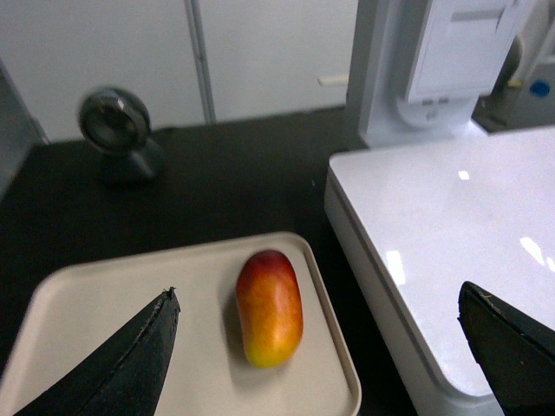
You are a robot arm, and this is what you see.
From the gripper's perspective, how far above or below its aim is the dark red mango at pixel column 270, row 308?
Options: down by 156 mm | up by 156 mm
down by 156 mm
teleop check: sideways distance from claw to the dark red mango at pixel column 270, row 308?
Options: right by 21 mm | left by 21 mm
left by 21 mm
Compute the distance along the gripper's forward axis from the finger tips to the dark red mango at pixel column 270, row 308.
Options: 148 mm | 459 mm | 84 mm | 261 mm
148 mm
